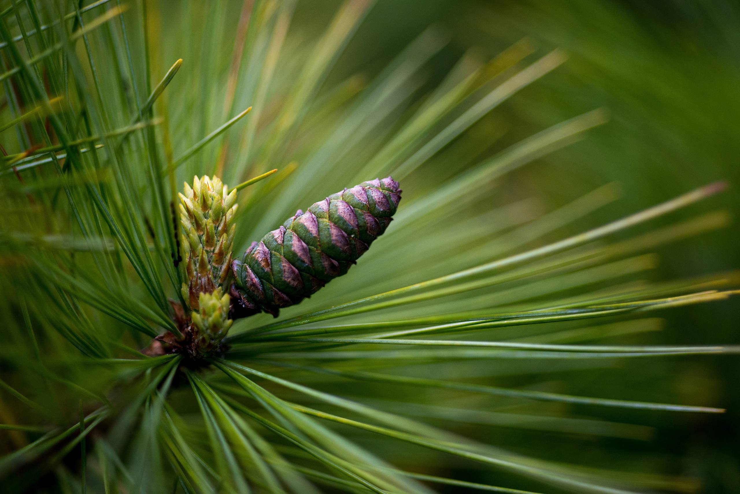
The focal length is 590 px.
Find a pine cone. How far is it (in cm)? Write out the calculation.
Location: (312, 248)
Edge pixels: (229, 313), (397, 187)
Span in the image = √((397 − 229)² + (313 − 187)²) = 210 px
Real span ≈ 3.4 cm
Distance from the camera = focal length × real span ÷ span in the image = 590 × 3.4 ÷ 210 = 9.6 cm
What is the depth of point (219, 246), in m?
0.101
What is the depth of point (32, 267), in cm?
8.2
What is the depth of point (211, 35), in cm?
13.3
